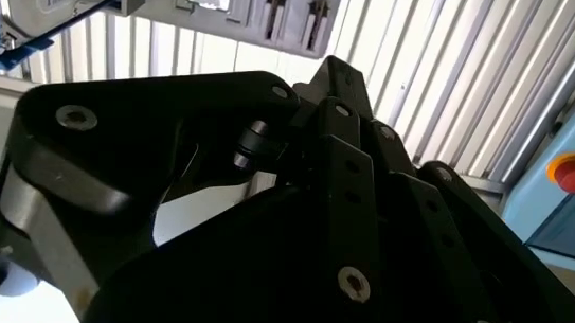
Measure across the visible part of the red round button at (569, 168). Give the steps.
Real span ~ 3.7 cm
Edges: (569, 153), (569, 193)
Span in pixels = 193 - 153 = 40 px
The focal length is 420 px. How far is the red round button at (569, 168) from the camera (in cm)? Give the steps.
Depth = focal length * real span / span in pixels = 420 * 3.7 / 40 = 38.9 cm
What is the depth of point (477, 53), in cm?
37.8
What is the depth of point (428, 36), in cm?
37.1
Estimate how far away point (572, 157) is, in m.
0.39
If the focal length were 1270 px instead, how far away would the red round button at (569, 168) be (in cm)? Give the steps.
Depth = focal length * real span / span in pixels = 1270 * 3.7 / 40 = 117.5 cm
